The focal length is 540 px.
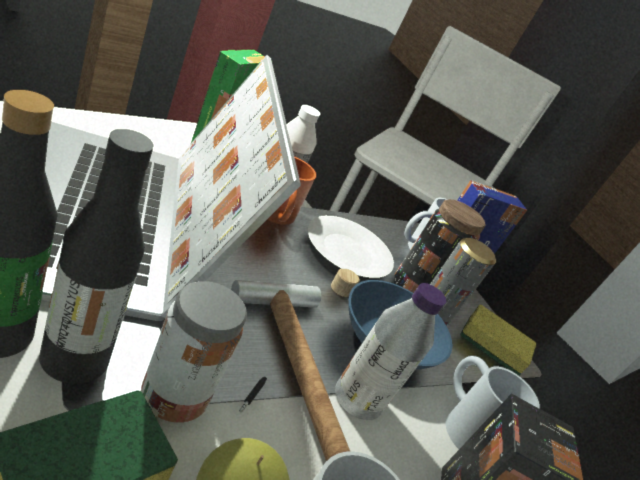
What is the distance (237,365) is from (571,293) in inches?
96.67

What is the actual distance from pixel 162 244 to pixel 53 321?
220 millimetres

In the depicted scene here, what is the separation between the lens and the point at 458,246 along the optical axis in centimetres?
71.4

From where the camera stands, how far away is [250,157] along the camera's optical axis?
59.7cm

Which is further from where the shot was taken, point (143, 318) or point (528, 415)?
point (143, 318)

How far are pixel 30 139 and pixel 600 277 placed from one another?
3.13 metres

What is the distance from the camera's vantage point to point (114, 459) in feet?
1.33

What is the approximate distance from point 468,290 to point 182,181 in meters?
0.41

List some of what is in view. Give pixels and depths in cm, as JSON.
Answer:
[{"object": "bottle", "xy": [390, 354], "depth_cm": 52.8}, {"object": "hammer", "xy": [299, 353], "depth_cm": 58.2}]

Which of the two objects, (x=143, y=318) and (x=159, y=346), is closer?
(x=159, y=346)

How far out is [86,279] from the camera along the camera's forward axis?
40.7 centimetres

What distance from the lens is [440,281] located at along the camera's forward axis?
2.400ft

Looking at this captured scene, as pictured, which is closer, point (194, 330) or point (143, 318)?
point (194, 330)

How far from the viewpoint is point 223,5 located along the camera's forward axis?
187.1cm

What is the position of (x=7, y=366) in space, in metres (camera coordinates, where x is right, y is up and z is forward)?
(-0.267, -0.108, 0.462)

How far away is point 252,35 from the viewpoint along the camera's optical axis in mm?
2007

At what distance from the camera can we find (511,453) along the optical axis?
45.0 centimetres

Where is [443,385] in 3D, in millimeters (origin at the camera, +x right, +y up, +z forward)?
(155, -183, 681)
